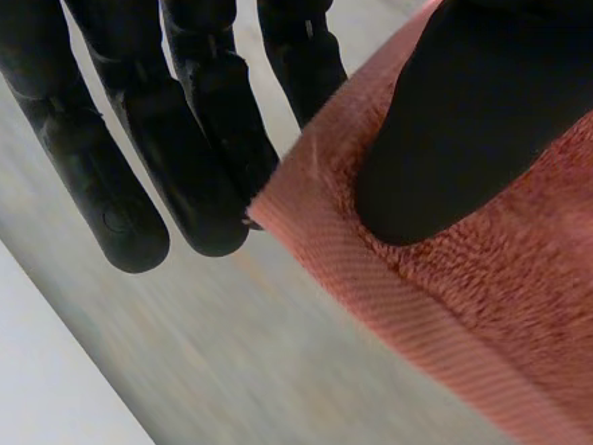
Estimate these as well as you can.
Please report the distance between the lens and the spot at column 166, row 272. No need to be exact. 0.63 metres.
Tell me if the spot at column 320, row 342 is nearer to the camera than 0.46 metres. Nope.
